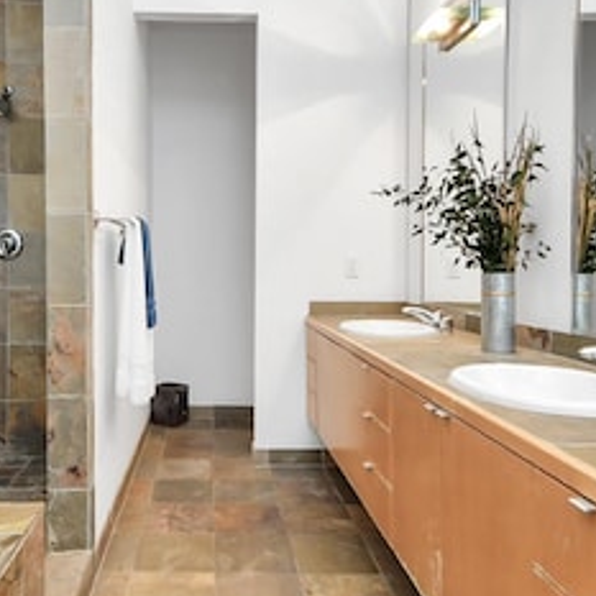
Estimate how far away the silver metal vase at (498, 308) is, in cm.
180.1
